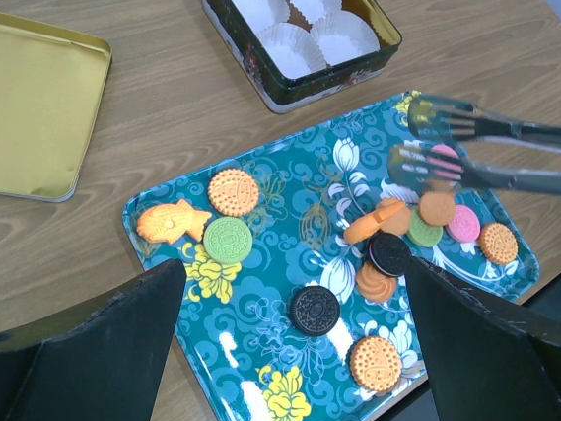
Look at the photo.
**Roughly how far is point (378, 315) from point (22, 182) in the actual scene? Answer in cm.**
33.6

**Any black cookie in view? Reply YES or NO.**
YES

